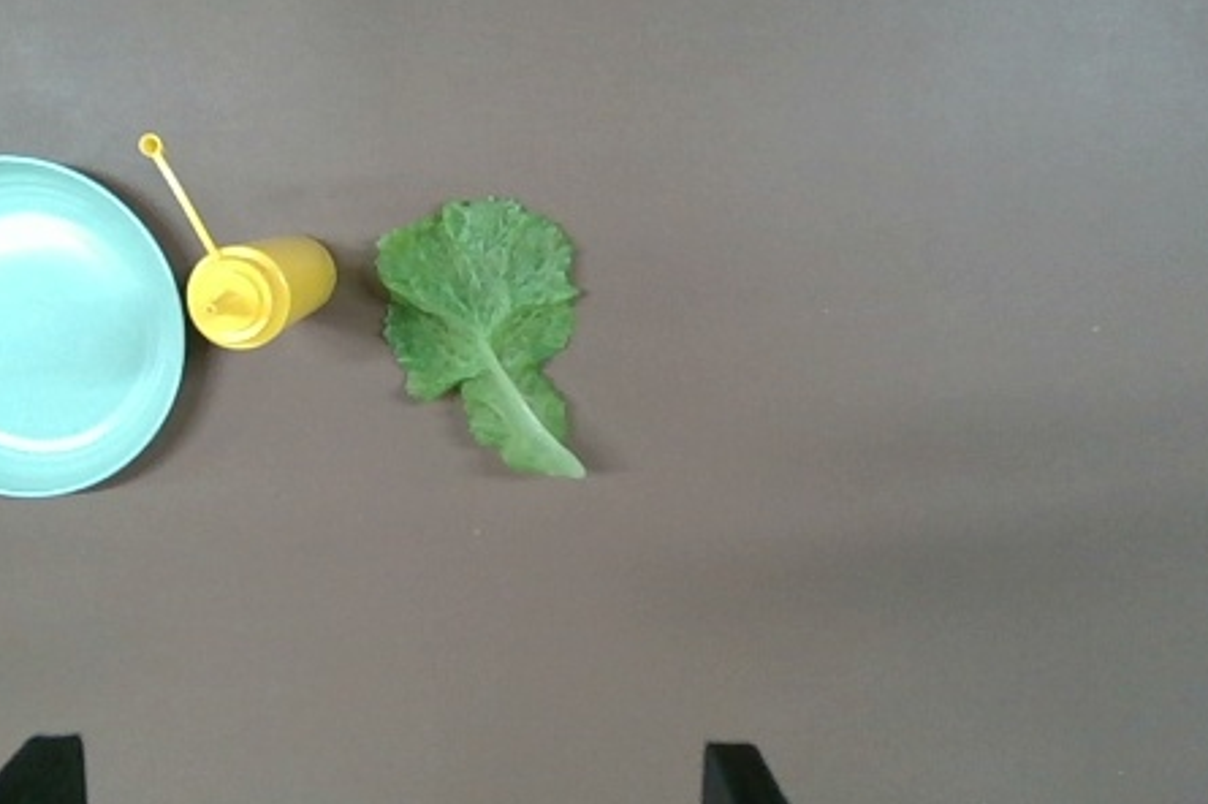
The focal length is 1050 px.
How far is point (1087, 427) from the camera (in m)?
0.616
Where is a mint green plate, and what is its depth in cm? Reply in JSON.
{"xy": [17, 311], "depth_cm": 62.4}
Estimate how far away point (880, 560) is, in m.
0.634
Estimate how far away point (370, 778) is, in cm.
67.3
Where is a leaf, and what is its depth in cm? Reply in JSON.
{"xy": [481, 291], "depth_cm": 59.7}
